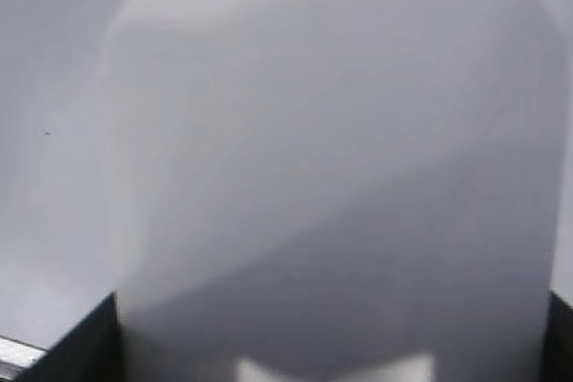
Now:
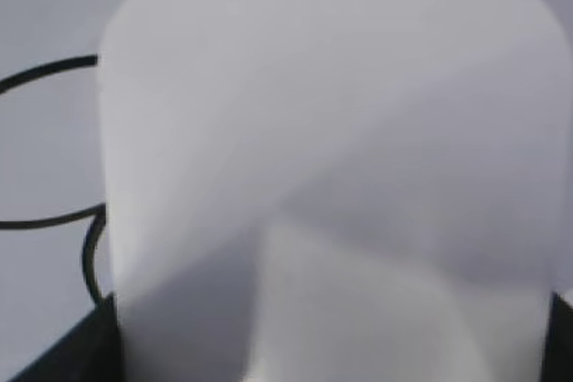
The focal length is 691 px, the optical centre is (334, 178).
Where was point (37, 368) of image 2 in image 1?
on the gripper
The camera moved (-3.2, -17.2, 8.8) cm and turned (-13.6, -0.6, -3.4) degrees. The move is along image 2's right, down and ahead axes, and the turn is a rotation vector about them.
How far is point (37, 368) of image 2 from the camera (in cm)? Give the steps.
Match in image 1: it moves with the camera, so can't triangulate
Depth by eye ≈ 8.9 cm
